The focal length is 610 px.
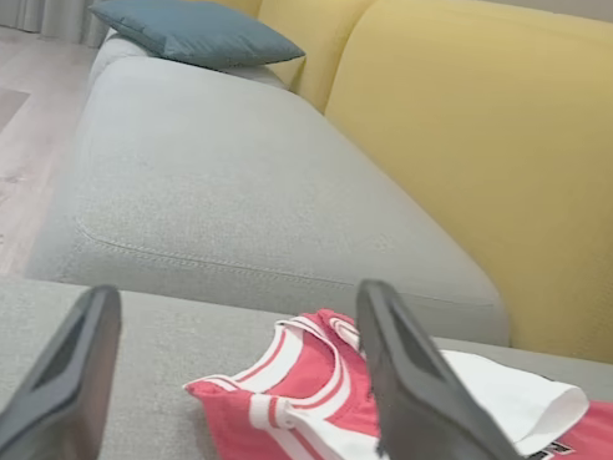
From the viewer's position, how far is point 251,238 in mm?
664

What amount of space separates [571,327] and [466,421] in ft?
2.420

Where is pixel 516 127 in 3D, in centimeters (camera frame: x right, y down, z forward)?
(29.3, -14.4, 90.1)

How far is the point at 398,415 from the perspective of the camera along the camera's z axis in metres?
0.082

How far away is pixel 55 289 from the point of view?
43.1 centimetres

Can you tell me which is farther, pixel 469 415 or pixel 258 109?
pixel 258 109

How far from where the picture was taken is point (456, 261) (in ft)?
2.641

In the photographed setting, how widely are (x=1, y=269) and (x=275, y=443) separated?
0.964m

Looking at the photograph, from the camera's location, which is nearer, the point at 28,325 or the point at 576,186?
the point at 28,325

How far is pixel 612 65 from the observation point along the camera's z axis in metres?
0.788

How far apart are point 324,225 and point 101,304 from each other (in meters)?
0.645

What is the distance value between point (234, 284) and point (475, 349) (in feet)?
0.783

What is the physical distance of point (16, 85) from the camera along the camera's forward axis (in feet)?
7.379

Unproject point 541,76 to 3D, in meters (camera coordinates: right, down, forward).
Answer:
(0.321, -0.211, 0.885)

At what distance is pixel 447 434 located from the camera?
0.242 ft

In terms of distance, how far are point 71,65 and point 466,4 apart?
2.198 m

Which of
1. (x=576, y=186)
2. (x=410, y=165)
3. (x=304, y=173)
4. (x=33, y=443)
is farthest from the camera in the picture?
(x=410, y=165)

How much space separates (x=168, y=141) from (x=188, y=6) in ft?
3.702

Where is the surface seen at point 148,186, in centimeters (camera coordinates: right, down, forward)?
(-18.3, -5.1, 69.2)

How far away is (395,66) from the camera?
1326 mm

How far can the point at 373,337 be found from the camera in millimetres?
96

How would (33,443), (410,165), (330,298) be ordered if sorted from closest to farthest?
1. (33,443)
2. (330,298)
3. (410,165)

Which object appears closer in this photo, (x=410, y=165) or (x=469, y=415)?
(x=469, y=415)
